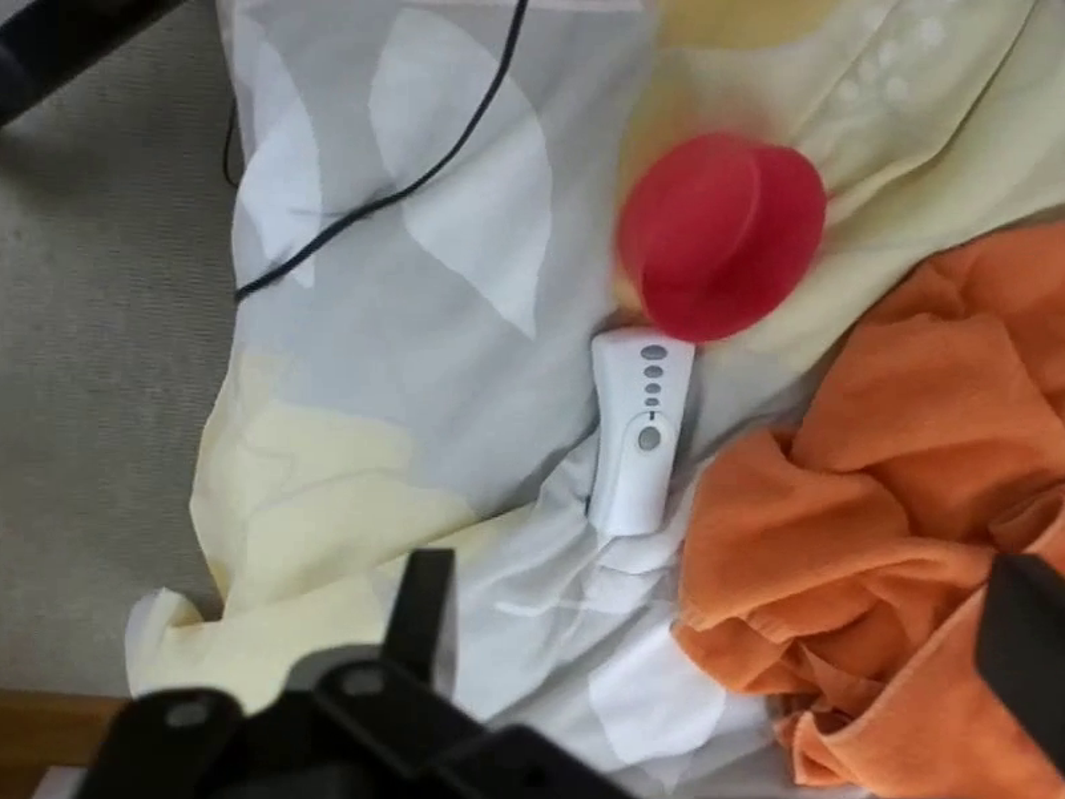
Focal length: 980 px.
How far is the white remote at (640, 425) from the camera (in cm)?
61.8
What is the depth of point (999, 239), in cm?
58.5
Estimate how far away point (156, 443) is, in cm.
128.6
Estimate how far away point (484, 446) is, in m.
0.59
